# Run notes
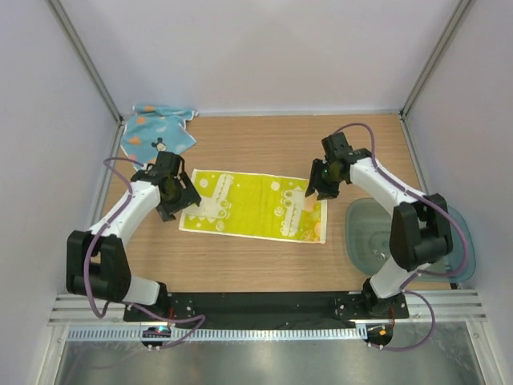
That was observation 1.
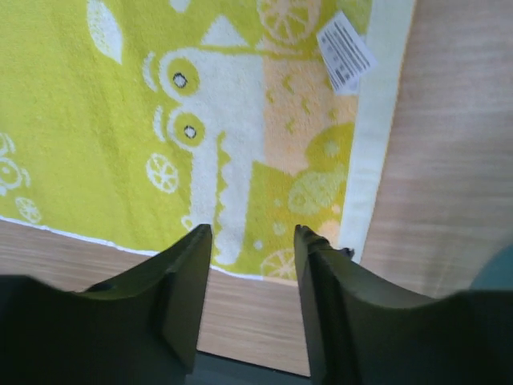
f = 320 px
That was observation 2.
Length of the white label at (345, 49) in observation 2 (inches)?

Approx. 1.3 inches

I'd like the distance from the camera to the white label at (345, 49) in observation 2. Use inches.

Approx. 6.5 inches

